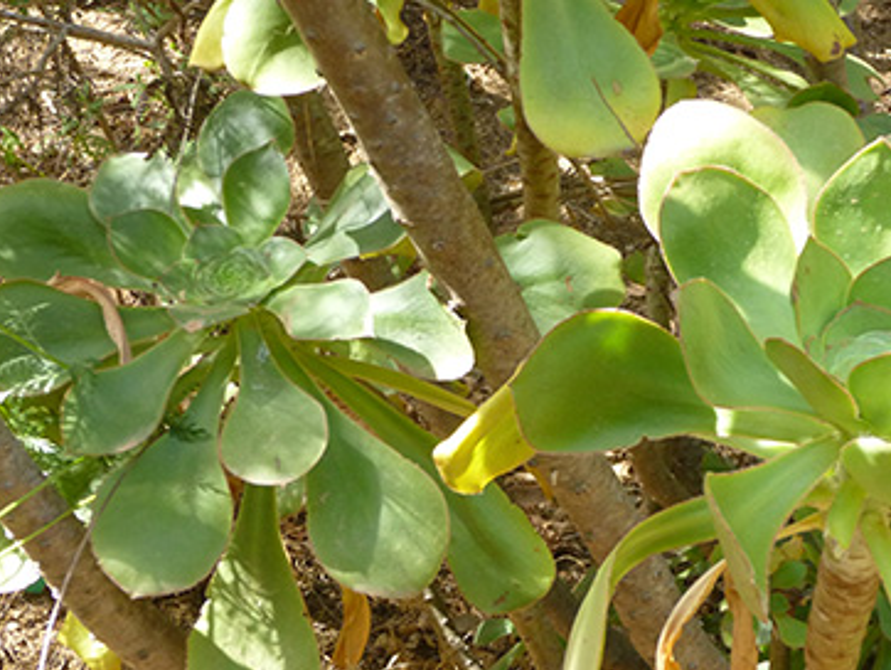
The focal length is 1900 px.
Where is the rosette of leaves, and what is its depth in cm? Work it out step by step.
Pixel: (242, 397)
Endpoints: (94, 181), (375, 594)
Span in pixels = sqrt((375 - 94)**2 + (594 - 181)**2) = 500 px
Physical span ~ 23.3 cm
Depth = focal length * physical span / span in pixels = 1900 * 23.3 / 500 = 88.5 cm
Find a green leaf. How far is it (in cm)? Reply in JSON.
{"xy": [599, 599], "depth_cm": 71.7}
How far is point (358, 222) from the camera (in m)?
0.92
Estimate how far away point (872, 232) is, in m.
0.76
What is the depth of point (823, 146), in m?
0.83
